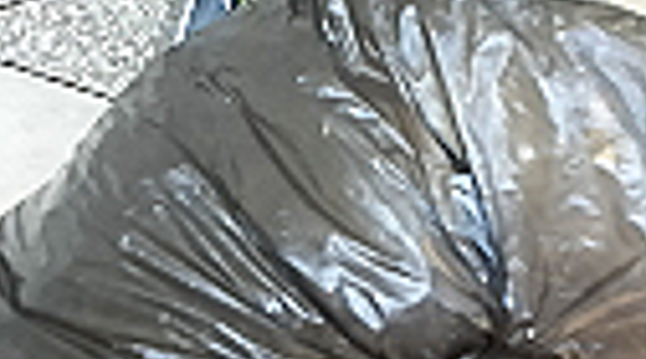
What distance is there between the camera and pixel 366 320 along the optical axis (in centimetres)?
10.9

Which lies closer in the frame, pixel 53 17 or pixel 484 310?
pixel 484 310

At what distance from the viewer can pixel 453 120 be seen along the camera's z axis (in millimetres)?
116

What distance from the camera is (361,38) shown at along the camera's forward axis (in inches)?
4.98

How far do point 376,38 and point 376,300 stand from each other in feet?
0.225

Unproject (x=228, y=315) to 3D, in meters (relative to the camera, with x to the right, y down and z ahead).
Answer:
(-0.022, 0.032, 0.113)

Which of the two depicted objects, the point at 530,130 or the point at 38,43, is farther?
the point at 38,43

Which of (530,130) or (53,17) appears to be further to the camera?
(53,17)

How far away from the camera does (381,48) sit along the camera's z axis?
0.407 feet

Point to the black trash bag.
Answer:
[335, 161]

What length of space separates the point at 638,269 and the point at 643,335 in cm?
1.6

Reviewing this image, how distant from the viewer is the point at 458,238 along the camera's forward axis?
0.111 m

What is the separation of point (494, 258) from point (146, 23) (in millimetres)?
771

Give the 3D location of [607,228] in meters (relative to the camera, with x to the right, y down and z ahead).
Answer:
(0.071, 0.012, 0.113)

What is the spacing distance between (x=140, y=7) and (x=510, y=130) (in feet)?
2.514

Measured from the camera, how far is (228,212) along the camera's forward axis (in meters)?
0.119

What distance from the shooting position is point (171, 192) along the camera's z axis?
12.8 cm

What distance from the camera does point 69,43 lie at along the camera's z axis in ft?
2.362
